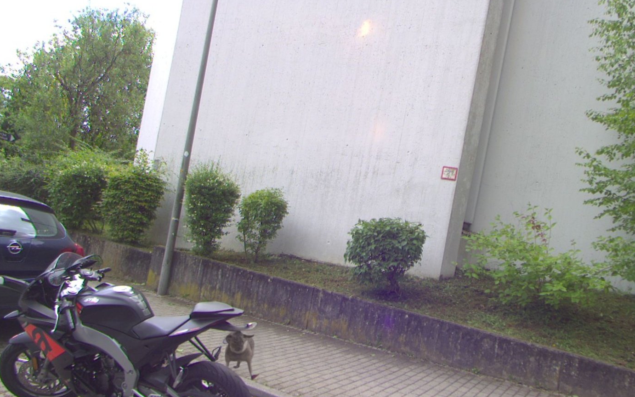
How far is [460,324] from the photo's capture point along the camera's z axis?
18.2ft

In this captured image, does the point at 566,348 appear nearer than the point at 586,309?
Yes

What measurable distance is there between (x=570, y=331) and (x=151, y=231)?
28.2 ft

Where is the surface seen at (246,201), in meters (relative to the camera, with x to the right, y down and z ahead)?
(-1.22, 0.06, 8.09)

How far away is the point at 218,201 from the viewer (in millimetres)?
8032

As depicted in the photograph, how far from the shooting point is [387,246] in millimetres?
6155

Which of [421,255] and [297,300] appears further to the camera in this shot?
[297,300]

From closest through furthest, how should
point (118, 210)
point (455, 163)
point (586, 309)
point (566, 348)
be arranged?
1. point (566, 348)
2. point (586, 309)
3. point (455, 163)
4. point (118, 210)

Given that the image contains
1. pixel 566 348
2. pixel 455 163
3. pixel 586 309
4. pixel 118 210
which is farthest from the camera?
pixel 118 210

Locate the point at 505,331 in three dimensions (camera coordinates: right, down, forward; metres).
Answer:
(2.39, 1.62, 5.44)

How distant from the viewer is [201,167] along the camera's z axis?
10.1 meters

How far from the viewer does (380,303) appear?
6202 millimetres

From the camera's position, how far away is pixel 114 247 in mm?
9560

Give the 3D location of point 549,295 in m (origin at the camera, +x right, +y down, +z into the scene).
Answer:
(3.44, 1.38, 6.33)

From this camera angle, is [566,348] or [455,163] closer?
[566,348]

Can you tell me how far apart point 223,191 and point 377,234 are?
307cm

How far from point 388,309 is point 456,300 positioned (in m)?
1.19

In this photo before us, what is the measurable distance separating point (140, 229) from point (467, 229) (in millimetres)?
6499

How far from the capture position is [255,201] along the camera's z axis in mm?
7921

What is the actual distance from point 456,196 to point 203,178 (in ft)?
14.2

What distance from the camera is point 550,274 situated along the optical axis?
18.9 feet

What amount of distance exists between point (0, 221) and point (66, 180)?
499 centimetres

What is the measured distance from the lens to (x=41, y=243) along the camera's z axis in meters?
4.89
